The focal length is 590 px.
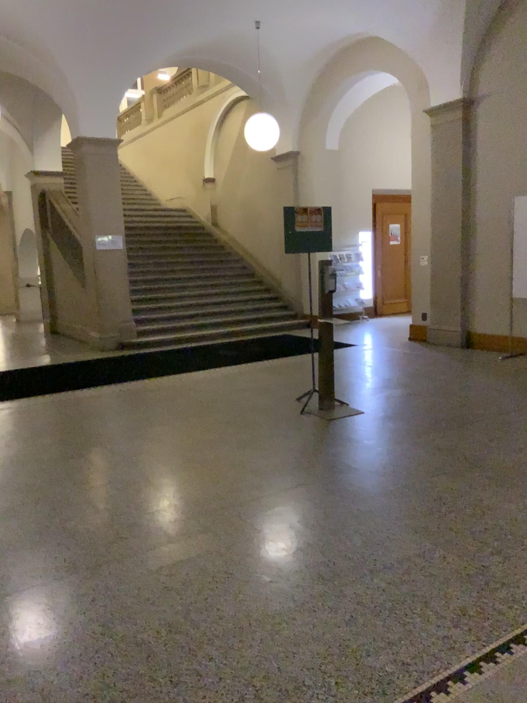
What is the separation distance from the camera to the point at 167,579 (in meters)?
2.56

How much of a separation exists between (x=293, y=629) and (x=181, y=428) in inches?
111

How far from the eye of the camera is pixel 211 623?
7.35 feet

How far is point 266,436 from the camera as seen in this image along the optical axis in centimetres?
455

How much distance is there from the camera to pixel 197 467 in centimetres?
396

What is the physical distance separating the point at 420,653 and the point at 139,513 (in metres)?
1.74

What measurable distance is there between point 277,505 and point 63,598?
1251 mm

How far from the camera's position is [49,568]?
271 cm

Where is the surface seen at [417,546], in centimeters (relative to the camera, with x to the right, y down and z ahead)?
(73, 95, 276)

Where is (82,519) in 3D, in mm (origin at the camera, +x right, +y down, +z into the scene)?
(-986, 960, 3221)

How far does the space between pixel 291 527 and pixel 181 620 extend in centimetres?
89

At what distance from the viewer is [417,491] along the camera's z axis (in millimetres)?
3383

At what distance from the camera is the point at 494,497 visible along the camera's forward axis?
3238 millimetres

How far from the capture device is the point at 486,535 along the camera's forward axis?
2.83m

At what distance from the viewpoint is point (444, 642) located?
2.08 m

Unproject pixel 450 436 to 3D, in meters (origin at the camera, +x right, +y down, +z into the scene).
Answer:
(1.38, 0.68, 4.33)
